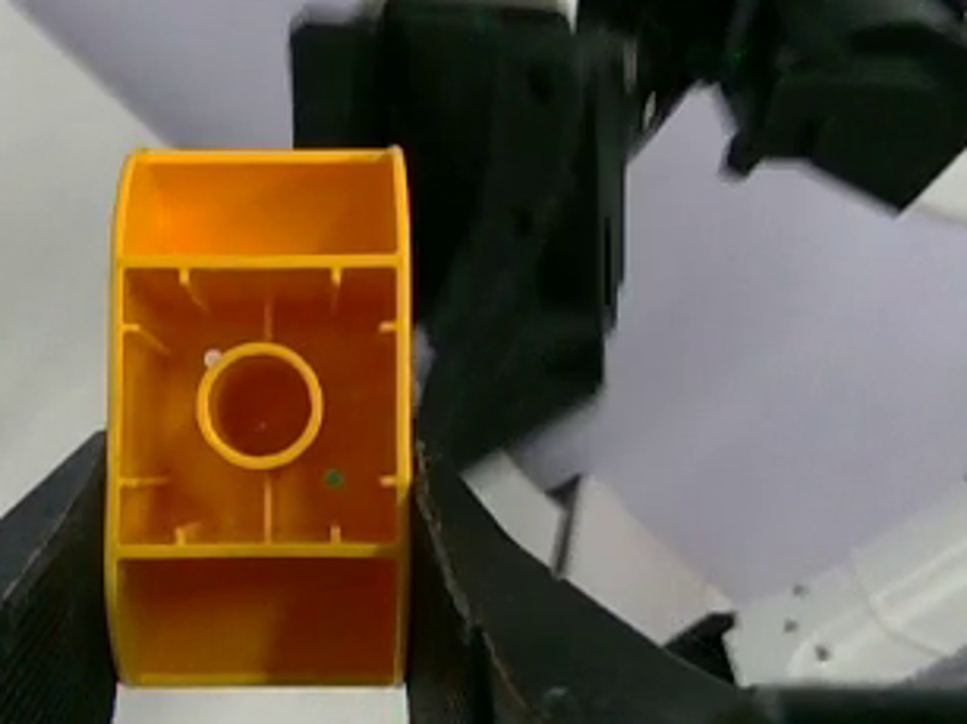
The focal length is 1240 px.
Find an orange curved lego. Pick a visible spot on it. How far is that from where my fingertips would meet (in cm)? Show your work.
Where the fingertips would meet: at (264, 459), depth: about 14.9 cm
Orange curved lego: at (259, 306), depth: about 13.3 cm
Ahead = object depth - fingertip depth = 13.3 - 14.9 = -1.6 cm
Right of the fingertips: about 0.0 cm
Down from the fingertips: about -1.8 cm
Straight-line distance = sqrt(ahead^2 + right^2 + down^2) = sqrt((-1.6)^2 + 0.0^2 + (-1.8)^2) = 2.4 cm
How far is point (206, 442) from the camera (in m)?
0.132
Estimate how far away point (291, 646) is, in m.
0.130
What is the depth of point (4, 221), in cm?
70.7
